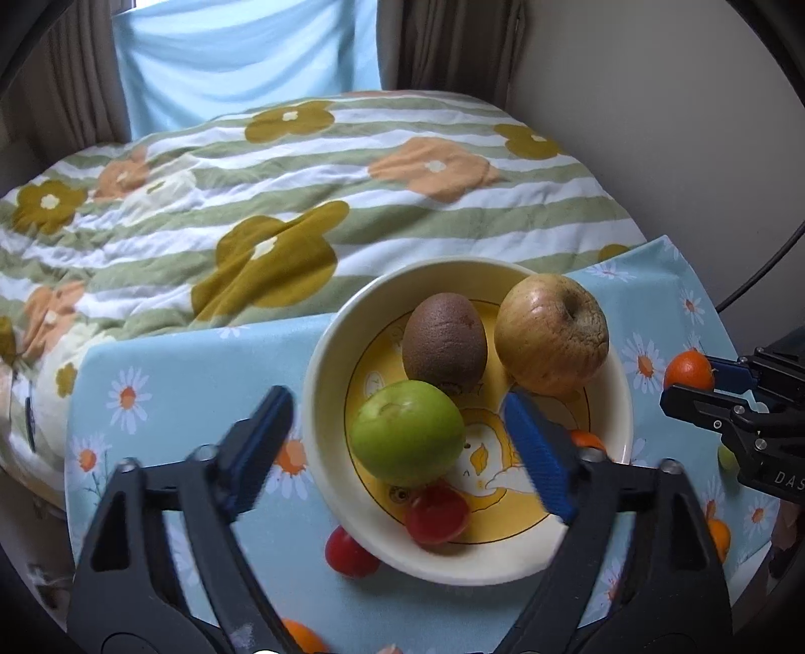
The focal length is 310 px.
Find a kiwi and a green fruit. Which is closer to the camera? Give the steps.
Kiwi: at (443, 337), depth ≈ 16.5 cm
Green fruit: at (406, 434), depth ≈ 12.1 cm
Depths: 12.1 < 16.5
Closer: green fruit
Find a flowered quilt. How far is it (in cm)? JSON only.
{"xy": [264, 214], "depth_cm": 53.8}
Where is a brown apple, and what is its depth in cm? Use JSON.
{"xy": [552, 334], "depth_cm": 14.2}
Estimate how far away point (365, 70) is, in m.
1.063
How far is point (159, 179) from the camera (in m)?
0.593
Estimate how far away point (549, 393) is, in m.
0.158
